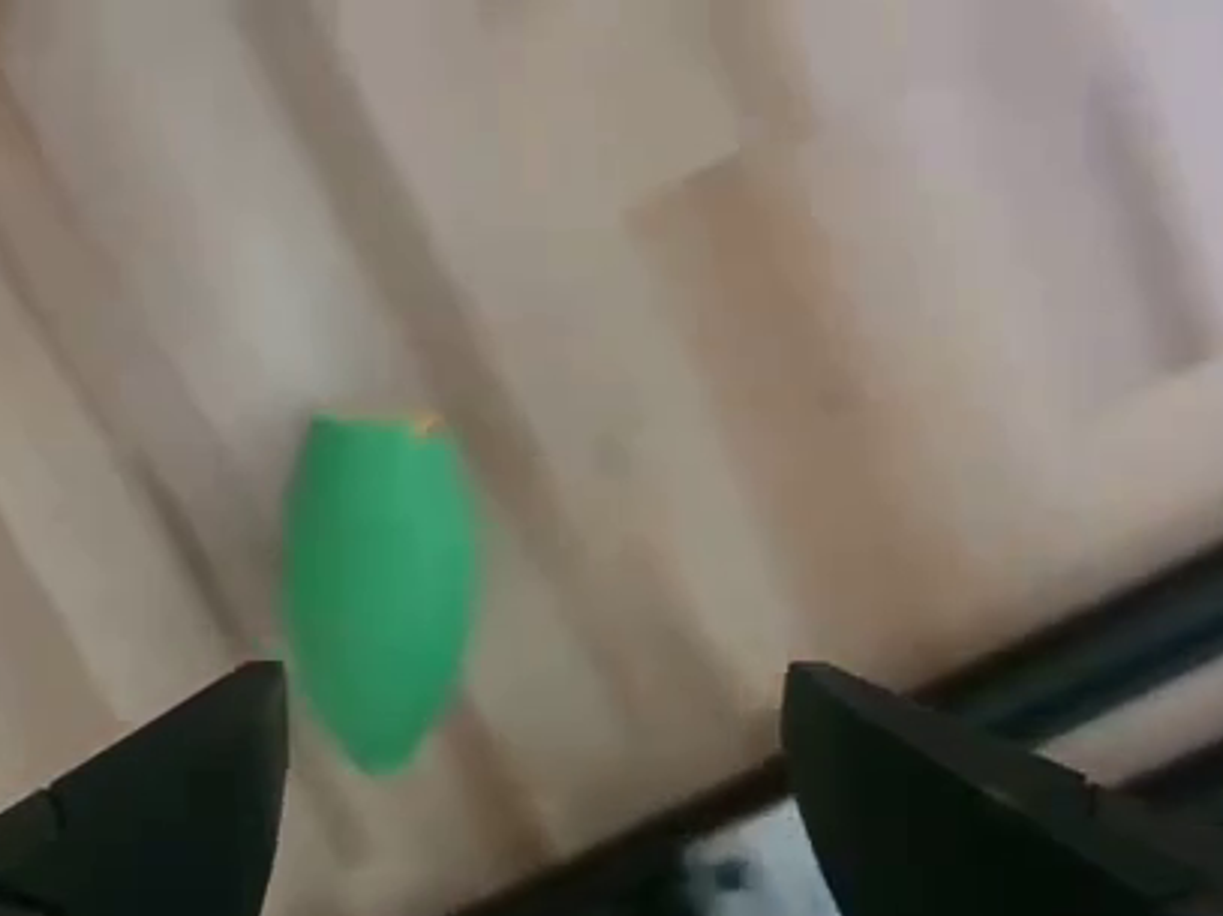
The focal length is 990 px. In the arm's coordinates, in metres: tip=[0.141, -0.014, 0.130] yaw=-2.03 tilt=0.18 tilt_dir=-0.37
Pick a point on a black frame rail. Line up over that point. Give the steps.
Black frame rail: at (1197, 650)
Spot straight below the gripper: (523, 511)
Error right in the picture ≈ 0.171 m
Error up in the picture ≈ -0.033 m
Picture right, in the arm's axes = (cos(yaw), sin(yaw)) = (cos(-2.03), sin(-2.03)) = (-0.443, -0.896)
Picture up, in the arm's axes = (-sin(yaw), cos(yaw)) = (0.896, -0.443)
Move = error right × picture right + error up × picture up = 0.171 × (-0.443, -0.896) + (-0.033) × (0.896, -0.443) = (-0.105, -0.139) m
Target = tip + move = (0.141, -0.014) + (-0.105, -0.139) = (0.036, -0.153) m
Distance to move = √((-0.105)² + (-0.139)²) = 0.174 m
Lined up to begin with (within 0.02 m)? 0.174 ≥ 0.02, so no
